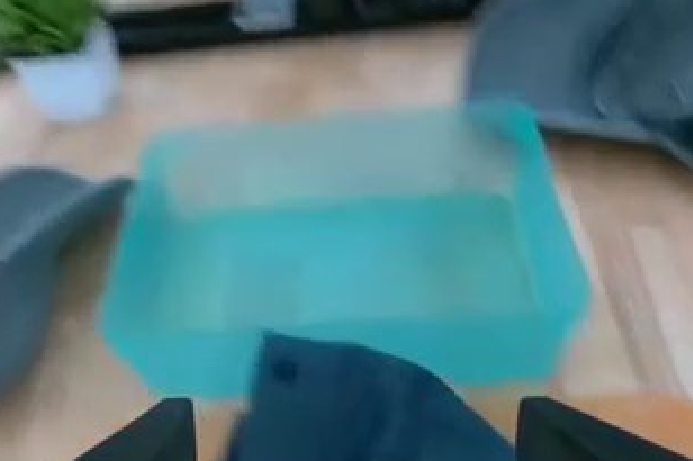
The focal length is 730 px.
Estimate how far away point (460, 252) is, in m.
0.476
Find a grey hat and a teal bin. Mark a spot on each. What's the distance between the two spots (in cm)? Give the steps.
Grey hat: at (606, 48), depth ≈ 56.4 cm
Teal bin: at (352, 228), depth ≈ 50.5 cm
Gap across the image ≈ 25.1 cm
Depth gap = 56.4 - 50.5 = 5.9 cm
Total distance = sqrt(gap across the image^2 + depth gap^2) = sqrt(25.1^2 + 5.9^2) = 25.8 cm
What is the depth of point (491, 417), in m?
0.389
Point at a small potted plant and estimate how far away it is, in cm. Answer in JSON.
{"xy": [37, 3], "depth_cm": 55.8}
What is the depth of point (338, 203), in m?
0.526
